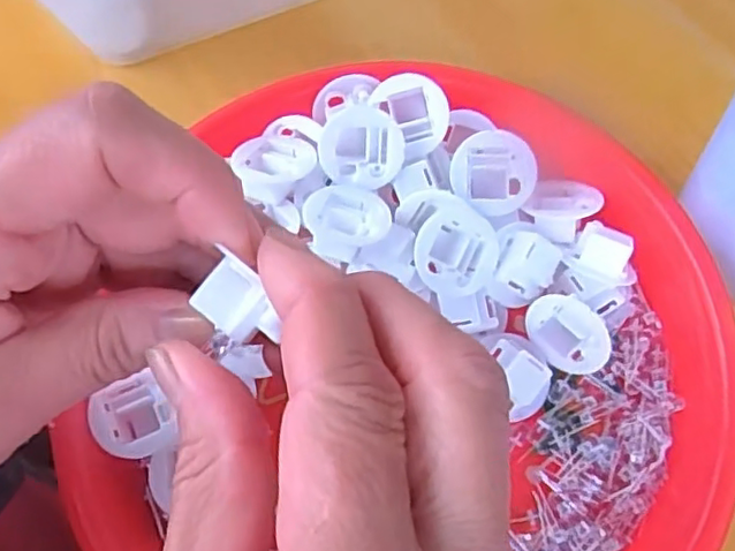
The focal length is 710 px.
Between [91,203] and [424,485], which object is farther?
[91,203]

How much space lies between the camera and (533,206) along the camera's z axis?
0.285m

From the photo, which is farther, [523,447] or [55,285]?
[523,447]

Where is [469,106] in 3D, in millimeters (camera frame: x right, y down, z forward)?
(43, -71, 299)

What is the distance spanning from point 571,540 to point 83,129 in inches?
8.35

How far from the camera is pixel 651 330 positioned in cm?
28.2

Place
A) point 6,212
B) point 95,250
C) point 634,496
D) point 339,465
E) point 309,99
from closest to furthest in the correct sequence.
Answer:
1. point 339,465
2. point 6,212
3. point 95,250
4. point 634,496
5. point 309,99

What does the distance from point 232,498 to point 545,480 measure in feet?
0.515

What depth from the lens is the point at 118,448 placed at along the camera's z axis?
9.87 inches

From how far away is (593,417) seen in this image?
268mm

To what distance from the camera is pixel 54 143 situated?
13.7 centimetres

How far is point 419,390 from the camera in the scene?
0.128 metres

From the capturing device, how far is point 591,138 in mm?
293

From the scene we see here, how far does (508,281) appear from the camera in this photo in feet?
0.897

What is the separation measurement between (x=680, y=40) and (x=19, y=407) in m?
0.337

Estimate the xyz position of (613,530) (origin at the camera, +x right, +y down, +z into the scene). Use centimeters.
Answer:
(8.8, 9.1, 25.4)

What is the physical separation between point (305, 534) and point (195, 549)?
0.115 ft

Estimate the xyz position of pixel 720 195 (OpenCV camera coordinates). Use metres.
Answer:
(0.128, -0.029, 0.259)

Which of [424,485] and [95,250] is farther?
[95,250]

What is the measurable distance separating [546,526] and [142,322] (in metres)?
0.167

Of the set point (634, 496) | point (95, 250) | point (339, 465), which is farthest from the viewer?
point (634, 496)

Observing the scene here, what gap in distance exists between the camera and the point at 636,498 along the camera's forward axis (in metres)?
0.257

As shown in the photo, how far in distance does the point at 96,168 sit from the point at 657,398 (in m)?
0.218
